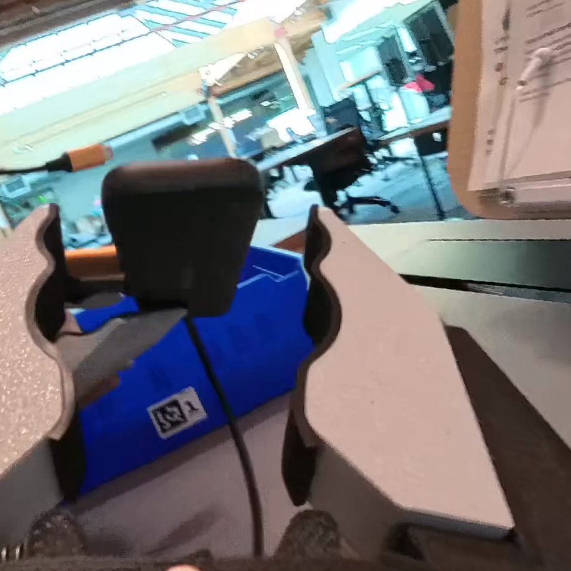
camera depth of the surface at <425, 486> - 7.1 cm.
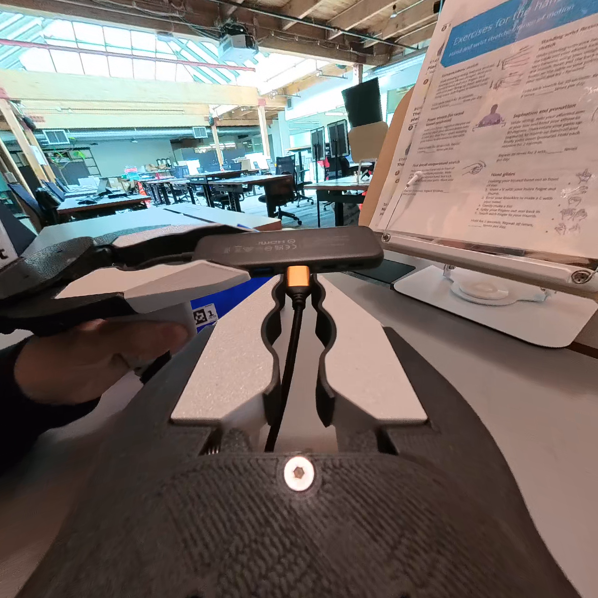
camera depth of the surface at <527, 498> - 16.8 cm.
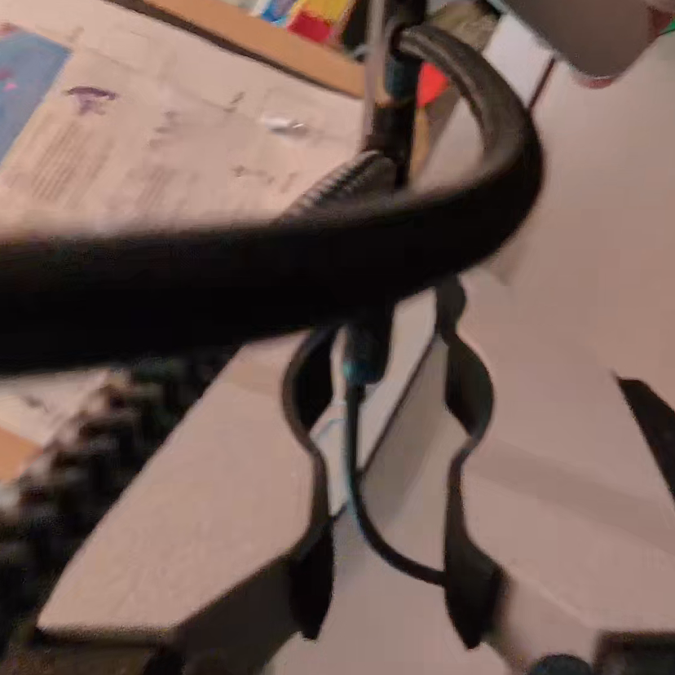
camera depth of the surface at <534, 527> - 7.3 cm.
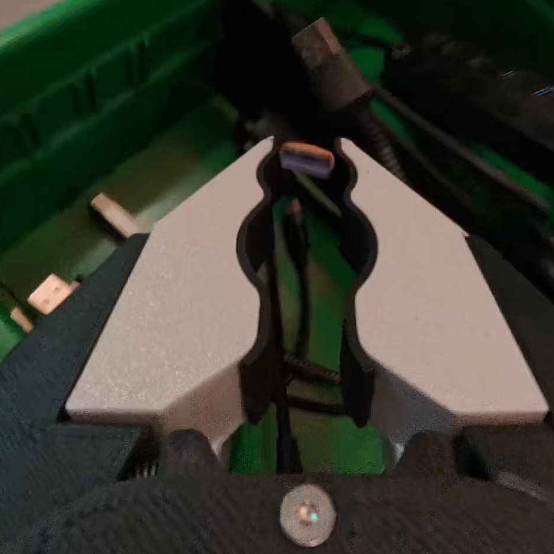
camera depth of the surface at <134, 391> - 7.1 cm.
